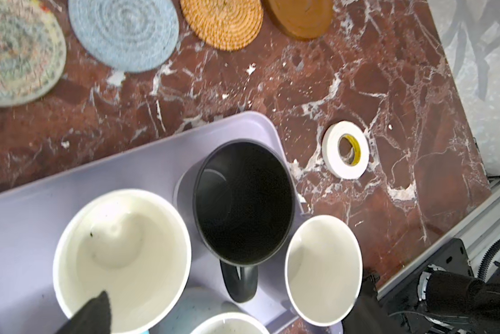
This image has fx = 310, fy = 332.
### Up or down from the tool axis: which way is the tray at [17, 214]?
Go down.

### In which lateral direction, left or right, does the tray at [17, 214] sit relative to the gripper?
That's left.

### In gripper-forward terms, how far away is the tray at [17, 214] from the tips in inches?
The tray at [17, 214] is 5.7 inches ahead.

